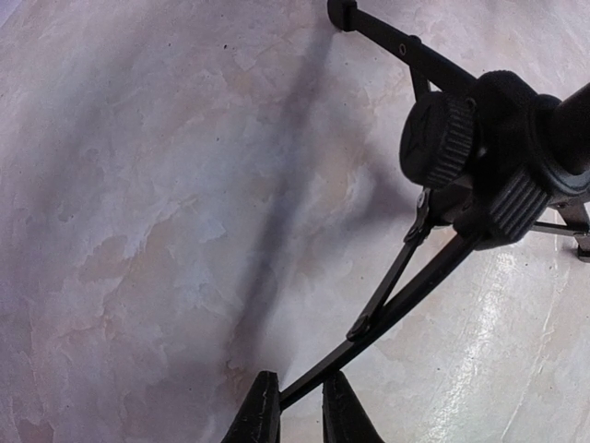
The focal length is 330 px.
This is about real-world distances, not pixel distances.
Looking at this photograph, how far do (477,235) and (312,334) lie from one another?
0.07 meters

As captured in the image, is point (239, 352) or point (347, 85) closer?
point (239, 352)

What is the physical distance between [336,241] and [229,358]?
61 mm

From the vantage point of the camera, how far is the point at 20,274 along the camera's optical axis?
0.12 m

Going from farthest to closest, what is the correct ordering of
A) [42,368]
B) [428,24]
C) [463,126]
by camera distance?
1. [428,24]
2. [42,368]
3. [463,126]

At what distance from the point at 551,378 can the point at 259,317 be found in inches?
5.90

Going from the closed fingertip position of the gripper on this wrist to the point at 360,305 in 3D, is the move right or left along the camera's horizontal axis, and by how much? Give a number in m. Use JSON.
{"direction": "right", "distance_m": 0.023}

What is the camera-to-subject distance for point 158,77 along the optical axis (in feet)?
0.44

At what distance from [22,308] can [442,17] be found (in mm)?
267

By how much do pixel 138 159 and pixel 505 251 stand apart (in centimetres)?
16.7

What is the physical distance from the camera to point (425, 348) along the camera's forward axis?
118 millimetres

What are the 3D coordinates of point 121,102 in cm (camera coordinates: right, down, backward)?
(-8.2, -5.6, -13.1)

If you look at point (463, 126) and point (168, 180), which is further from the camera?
point (168, 180)

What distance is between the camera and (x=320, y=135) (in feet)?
0.43

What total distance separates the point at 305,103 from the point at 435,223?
0.07 m

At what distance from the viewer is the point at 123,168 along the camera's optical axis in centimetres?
12.6

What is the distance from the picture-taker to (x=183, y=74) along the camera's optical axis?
0.13 meters

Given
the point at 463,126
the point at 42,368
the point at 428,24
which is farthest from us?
the point at 428,24

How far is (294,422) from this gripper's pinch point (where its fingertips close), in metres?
0.03

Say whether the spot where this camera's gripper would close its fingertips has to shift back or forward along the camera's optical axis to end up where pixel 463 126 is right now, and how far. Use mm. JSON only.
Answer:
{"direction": "back", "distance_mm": 36}

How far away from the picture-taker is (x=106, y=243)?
0.12 meters

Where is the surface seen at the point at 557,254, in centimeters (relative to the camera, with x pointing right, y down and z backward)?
(13.1, 1.6, -12.7)

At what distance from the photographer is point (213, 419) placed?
0.11 m

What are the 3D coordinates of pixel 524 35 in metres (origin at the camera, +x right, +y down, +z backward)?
(0.148, -0.121, -0.151)

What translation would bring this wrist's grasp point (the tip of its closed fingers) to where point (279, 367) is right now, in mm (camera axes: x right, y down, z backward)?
(-7, 4, -21)

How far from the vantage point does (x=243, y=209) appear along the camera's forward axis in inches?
4.91
